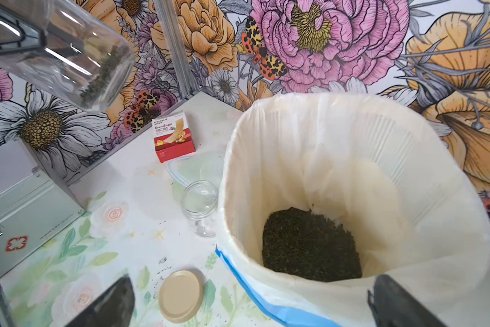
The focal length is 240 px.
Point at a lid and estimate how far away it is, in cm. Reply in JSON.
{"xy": [181, 293], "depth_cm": 45.0}
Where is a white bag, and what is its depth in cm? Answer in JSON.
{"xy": [348, 157], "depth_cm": 38.8}
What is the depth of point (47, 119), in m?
0.603
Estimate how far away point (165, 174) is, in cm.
64.5
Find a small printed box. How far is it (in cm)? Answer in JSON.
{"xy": [174, 143], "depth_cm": 66.6}
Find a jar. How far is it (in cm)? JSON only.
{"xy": [202, 215], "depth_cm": 47.3}
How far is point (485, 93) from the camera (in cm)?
38.6
